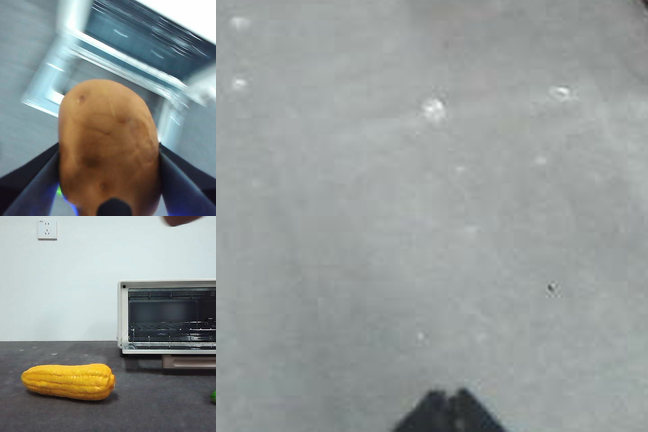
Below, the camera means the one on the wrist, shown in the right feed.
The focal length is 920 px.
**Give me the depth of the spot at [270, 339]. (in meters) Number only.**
0.548

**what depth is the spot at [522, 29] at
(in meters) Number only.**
0.708

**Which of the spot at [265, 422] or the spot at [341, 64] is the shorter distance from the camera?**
spot at [265, 422]

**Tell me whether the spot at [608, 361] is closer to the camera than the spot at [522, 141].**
Yes.

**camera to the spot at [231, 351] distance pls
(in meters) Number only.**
0.544

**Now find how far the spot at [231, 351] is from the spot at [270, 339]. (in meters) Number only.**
0.023

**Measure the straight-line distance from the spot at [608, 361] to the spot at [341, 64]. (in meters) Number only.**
0.312

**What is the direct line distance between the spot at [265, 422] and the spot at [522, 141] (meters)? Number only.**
0.257

